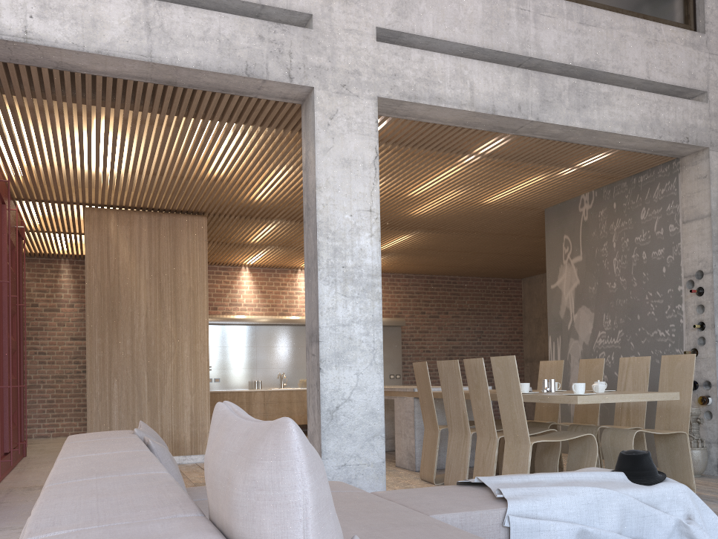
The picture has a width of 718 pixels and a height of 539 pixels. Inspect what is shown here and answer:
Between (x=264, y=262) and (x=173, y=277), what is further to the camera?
(x=264, y=262)

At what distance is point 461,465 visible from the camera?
5.68 meters

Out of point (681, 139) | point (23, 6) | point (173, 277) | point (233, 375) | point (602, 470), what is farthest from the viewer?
point (233, 375)

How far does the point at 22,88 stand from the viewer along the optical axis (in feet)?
17.1

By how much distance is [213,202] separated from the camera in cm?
828

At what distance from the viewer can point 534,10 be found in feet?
20.1

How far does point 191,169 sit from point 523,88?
3.39 m

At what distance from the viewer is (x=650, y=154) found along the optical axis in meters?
6.90

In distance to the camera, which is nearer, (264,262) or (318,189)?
(318,189)

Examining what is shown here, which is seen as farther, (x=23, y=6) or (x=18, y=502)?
(x=18, y=502)

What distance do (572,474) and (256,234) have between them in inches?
294

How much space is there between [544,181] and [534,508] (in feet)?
17.9

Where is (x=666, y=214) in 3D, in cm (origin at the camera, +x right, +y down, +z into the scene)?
(328, -57, 713)

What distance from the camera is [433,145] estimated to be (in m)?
6.49

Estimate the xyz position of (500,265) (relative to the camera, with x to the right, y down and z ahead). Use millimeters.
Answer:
(2879, -60, 13397)

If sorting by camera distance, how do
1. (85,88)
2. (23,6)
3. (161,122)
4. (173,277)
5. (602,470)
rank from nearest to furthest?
(602,470), (23,6), (85,88), (161,122), (173,277)

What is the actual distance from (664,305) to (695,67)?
237 cm

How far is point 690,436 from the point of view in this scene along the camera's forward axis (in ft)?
20.6

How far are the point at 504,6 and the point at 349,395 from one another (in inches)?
143

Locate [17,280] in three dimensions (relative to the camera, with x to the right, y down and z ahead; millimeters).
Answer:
(-3630, 121, 6939)

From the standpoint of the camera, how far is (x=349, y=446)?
482 cm

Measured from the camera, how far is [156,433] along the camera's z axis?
125 inches

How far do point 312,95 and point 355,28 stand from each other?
65 cm
